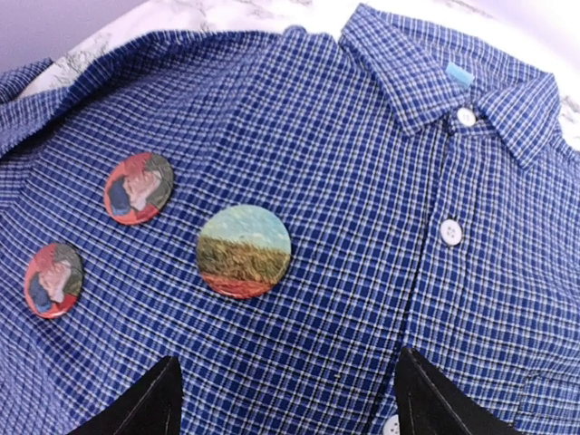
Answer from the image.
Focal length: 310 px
The way the orange-rimmed badge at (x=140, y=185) must go, vertically in the frame, to land at the collar is up.
Compared with the garment at (x=341, y=136), the jaws are further to the left in the image.
The way the garment at (x=341, y=136) must go, vertically in the frame, to land at the collar is up.
Which way the orange-rimmed badge moves to reach the garment at (x=341, y=136), left or right in the image: right.
To align with the gripper, the collar must be shifted in the image frame to the left.
